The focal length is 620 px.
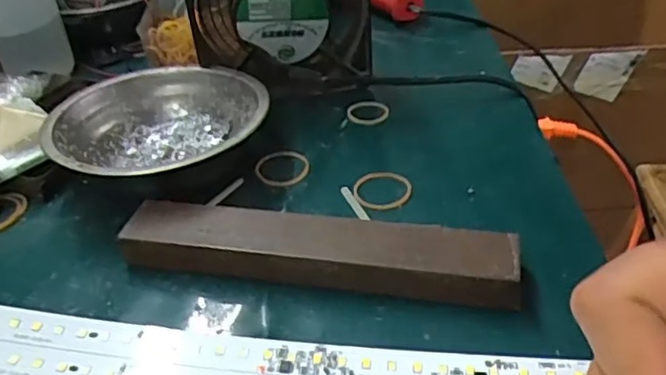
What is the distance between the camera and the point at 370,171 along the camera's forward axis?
1.208ft

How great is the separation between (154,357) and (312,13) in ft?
0.82

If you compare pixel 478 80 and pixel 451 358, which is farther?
pixel 478 80

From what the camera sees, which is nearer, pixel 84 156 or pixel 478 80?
pixel 84 156

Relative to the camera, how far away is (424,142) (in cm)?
39.1

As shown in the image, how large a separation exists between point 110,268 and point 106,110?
13.1cm

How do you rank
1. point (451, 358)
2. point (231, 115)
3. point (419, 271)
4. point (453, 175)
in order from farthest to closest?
point (231, 115) > point (453, 175) > point (419, 271) > point (451, 358)

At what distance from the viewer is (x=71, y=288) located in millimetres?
304

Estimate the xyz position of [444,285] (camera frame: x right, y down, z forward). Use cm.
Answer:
(4.9, 4.3, 27.5)

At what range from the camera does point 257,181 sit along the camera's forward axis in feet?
1.22

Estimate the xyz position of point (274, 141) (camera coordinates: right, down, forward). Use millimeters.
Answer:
(-38, -30, 405)

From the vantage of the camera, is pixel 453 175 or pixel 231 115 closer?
pixel 453 175

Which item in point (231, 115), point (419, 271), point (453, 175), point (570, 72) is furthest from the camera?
point (570, 72)

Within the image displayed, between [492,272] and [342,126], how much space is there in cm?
17.4

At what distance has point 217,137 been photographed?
404 mm

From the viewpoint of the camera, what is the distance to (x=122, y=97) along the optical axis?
16.16 inches

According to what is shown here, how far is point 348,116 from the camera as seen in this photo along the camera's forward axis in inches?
16.59

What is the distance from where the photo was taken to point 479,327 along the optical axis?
0.27m

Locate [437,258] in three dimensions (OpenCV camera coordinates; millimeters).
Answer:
(47, 32, 278)

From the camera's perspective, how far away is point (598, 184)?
3.328ft

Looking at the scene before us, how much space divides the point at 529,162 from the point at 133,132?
0.827 ft

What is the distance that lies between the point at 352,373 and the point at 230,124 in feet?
0.71

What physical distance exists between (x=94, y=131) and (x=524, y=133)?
0.27m
